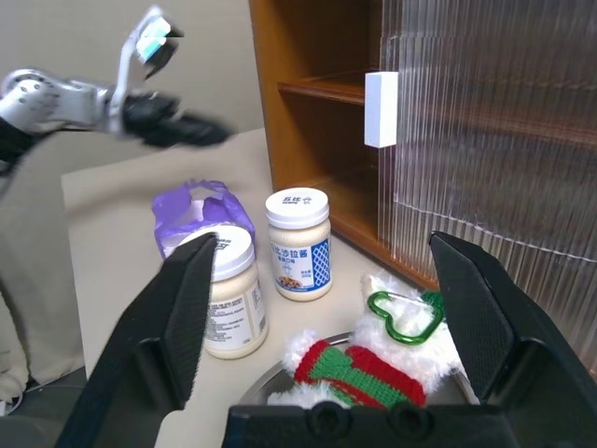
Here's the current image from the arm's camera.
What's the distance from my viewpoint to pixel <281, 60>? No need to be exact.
approximately 43 centimeters

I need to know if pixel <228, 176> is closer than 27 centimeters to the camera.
no

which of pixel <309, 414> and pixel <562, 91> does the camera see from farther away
pixel <562, 91>

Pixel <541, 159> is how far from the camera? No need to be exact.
approximately 20 centimeters

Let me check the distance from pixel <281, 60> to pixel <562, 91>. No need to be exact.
approximately 31 centimeters

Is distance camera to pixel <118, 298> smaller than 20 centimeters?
no

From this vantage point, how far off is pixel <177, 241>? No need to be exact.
approximately 34 centimeters

